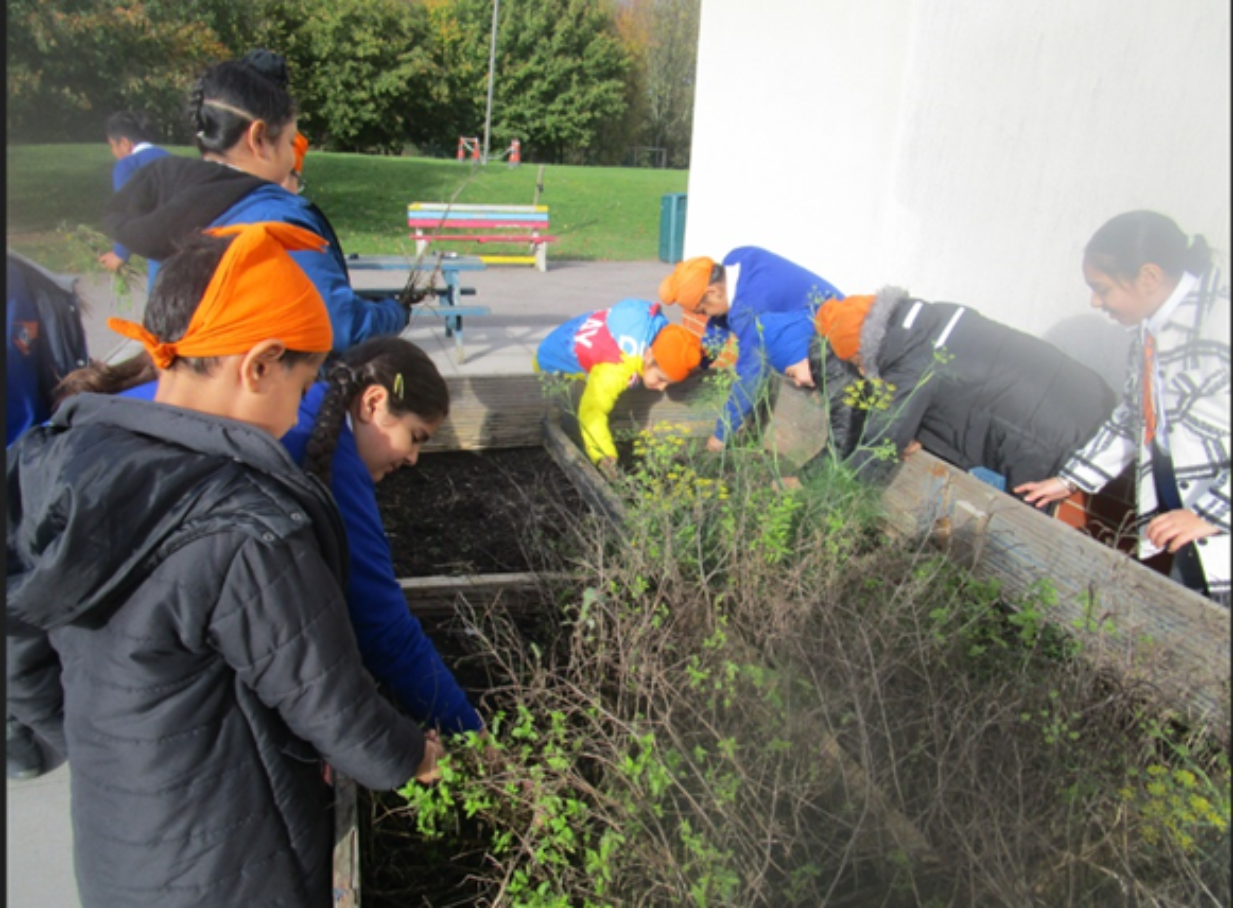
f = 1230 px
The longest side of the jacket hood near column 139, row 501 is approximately 0.38 m.
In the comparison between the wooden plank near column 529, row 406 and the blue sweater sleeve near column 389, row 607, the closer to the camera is the blue sweater sleeve.
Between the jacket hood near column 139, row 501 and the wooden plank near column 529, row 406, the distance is 2.85 m.
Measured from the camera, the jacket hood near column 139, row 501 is 1.47 m away.
